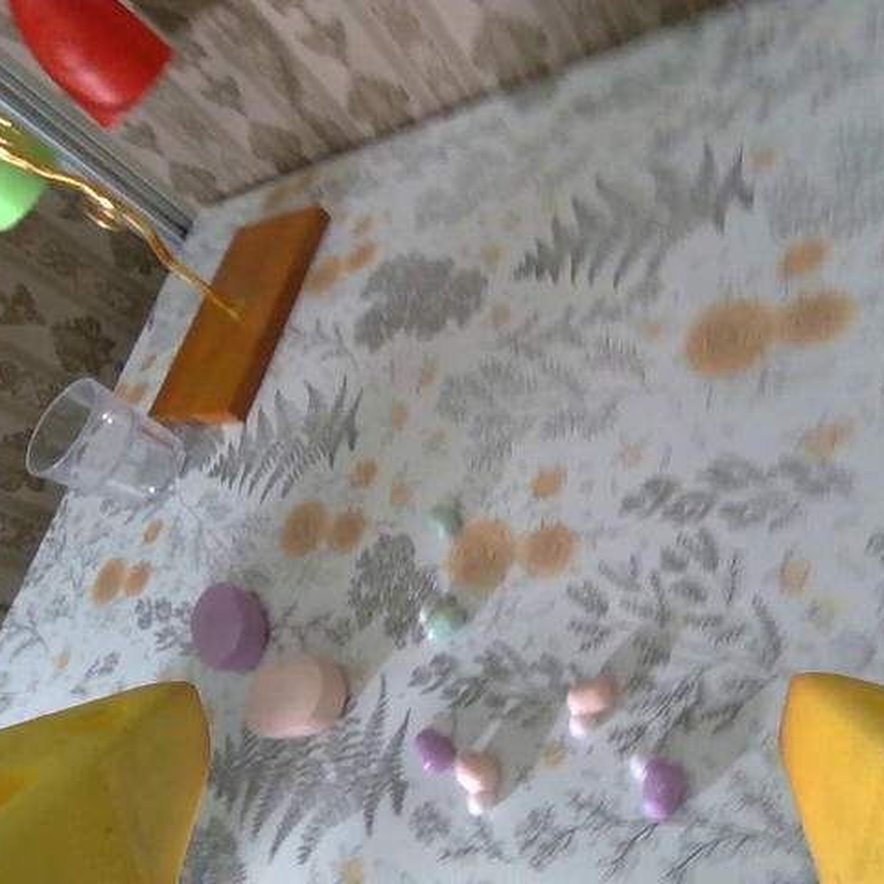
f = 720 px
Relative to the end effector, the tiny glossy plastic earbuds falls on the right.
Relative to the end effector, the pink oval case seen at (x=297, y=697) falls on the left.
Relative to the end effector, the lilac oval case seen at (x=231, y=627) falls on the left.
Along where the gripper points, the separation between its tips and the tiny glossy plastic earbuds is 0.16 metres.
Projected onto the approach axis, the distance from the fingertips to the lilac oval case seen at (x=231, y=627) comes to 0.28 metres.
